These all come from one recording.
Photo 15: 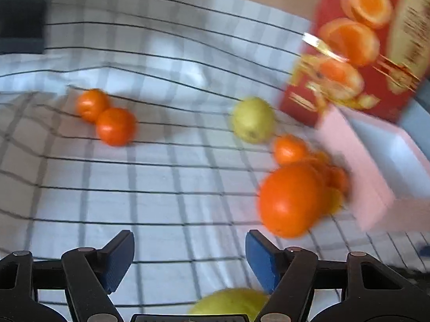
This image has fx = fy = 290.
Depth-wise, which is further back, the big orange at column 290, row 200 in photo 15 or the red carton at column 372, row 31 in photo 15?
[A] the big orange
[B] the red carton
[B] the red carton
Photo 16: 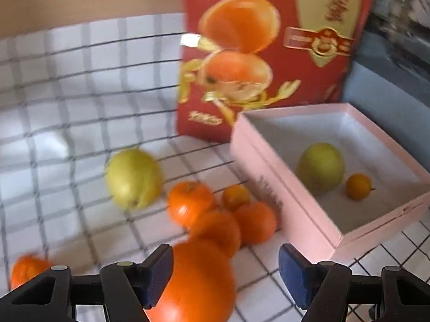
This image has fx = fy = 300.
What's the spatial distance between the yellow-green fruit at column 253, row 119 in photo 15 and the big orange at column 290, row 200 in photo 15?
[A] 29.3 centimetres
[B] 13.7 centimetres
[B] 13.7 centimetres
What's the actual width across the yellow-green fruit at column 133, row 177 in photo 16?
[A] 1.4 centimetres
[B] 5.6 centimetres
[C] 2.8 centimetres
[B] 5.6 centimetres
